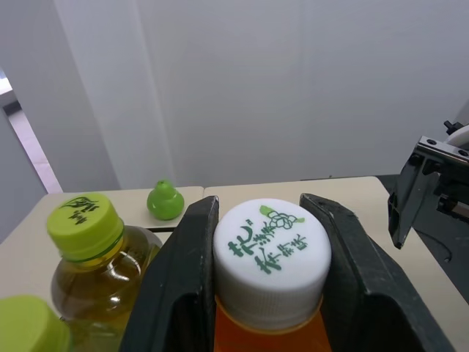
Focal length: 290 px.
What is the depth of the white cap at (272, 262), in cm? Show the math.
Actual size ≈ 3.4 cm
Edge pixels: (272, 199), (272, 329)
Apparent size = 329 - 199 = 130 px
Distance = focal length * actual size / apparent size = 290 * 3.4 / 130 = 7.6 cm
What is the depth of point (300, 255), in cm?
6.9
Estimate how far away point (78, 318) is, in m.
0.137
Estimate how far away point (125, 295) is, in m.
0.144
